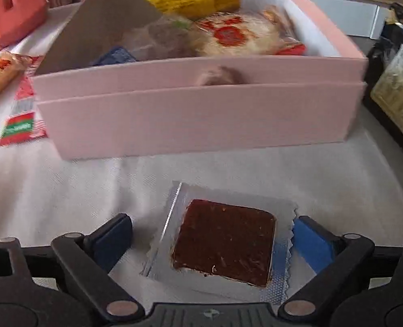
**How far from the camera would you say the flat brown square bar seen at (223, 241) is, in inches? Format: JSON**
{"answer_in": 6.1}

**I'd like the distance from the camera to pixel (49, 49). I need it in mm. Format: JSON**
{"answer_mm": 164}

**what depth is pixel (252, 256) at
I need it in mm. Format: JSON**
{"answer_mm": 148}

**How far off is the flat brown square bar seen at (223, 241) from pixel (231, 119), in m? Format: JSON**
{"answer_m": 0.070}

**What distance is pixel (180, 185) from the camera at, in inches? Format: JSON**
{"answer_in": 7.0}

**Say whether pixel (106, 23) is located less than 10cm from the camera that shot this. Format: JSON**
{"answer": false}

